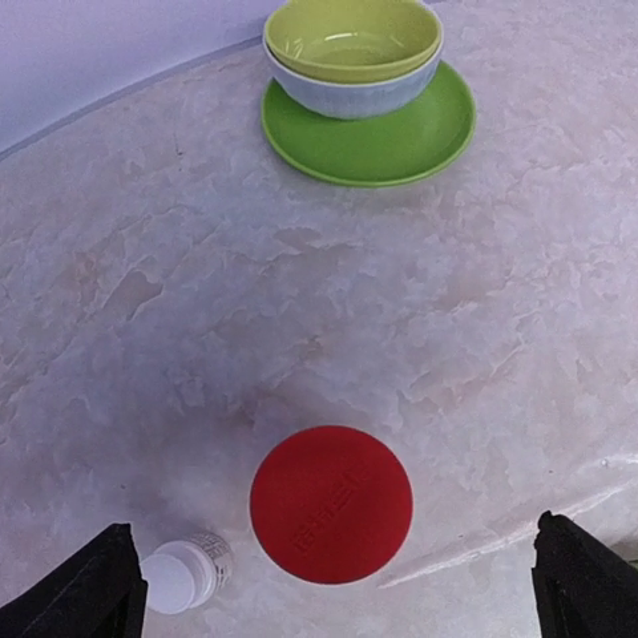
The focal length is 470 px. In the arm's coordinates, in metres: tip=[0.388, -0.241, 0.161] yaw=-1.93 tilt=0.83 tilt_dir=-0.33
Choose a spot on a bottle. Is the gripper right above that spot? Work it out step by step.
Bottle: at (186, 570)
Going straight down, the gripper lands at: (341, 536)
Gap right in the image ≈ -0.067 m
Gap up in the image ≈ -0.021 m
Image right, in the arm's axes = (cos(yaw), sin(yaw)) = (cos(-1.93), sin(-1.93)) = (-0.352, -0.936)
Image up, in the arm's axes = (-sin(yaw), cos(yaw)) = (0.936, -0.352)
Move = gap right · image right + gap up · image up = -0.067 · (-0.352, -0.936) + (-0.021) · (0.936, -0.352) = (0.004, 0.070) m
New position = tip + move = (0.388, -0.241) + (0.004, 0.070) = (0.392, -0.171) m
Distance to move = √(0.004² + 0.070²) = 0.070 m
Lined up (within 0.02 m)? 0.070 ≥ 0.02, so no
